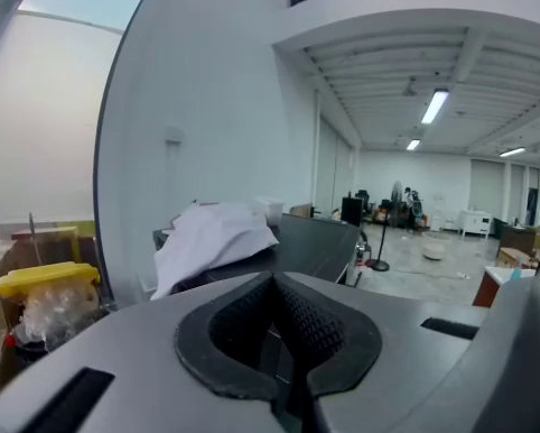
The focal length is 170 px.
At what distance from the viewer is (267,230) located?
0.434 m

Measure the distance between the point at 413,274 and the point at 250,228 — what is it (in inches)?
130.19

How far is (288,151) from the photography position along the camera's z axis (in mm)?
1769

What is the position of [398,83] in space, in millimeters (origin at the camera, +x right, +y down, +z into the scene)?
(2016, -1965, 1744)

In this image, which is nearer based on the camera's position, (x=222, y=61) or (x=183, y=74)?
(x=183, y=74)

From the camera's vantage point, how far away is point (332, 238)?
551 mm

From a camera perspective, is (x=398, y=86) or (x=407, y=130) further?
(x=407, y=130)

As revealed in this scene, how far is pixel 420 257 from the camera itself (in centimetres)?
285.5

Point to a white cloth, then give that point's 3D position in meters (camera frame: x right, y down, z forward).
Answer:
(213, 240), at (-0.115, 0.051, 0.341)

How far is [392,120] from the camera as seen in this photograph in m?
3.113

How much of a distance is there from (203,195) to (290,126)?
4.227 ft

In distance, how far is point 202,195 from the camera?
1051 millimetres

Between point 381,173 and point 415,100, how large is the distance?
113.65 inches

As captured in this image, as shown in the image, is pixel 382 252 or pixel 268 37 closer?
pixel 268 37

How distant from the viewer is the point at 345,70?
174.7 centimetres

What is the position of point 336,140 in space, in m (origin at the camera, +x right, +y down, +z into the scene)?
(1.695, -1.867, 3.823)

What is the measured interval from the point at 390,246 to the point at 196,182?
4199mm

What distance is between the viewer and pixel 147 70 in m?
0.561
